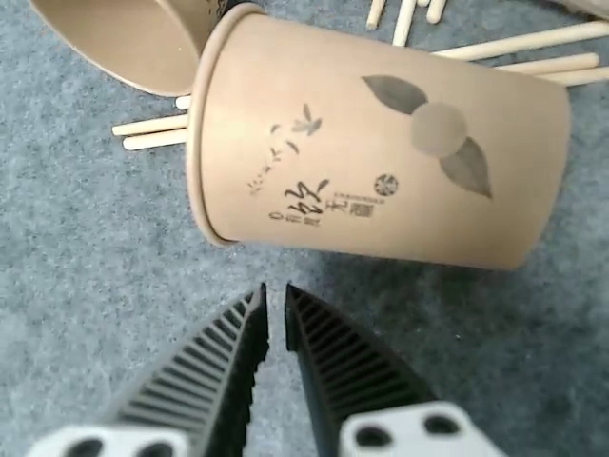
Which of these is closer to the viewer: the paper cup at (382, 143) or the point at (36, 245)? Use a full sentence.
Measured from the camera, the closer of the paper cup at (382, 143) and the point at (36, 245) is the paper cup at (382, 143).
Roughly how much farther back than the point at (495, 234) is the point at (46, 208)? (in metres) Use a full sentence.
The additional distance from the camera to the point at (46, 208), beyond the point at (495, 234), is 0.093 meters.
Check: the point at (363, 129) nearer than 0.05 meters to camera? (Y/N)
N
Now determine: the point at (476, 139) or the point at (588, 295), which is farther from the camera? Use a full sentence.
Ranking the point at (476, 139) and the point at (588, 295) by depth, the farther comes out as the point at (588, 295).
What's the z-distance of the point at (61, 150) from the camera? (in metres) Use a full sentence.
Looking through the camera, the point at (61, 150) is about 0.194 meters away.
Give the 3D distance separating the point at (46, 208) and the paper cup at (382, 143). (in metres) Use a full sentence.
Measured point to point, the point at (46, 208) and the paper cup at (382, 143) are 0.161 meters apart.
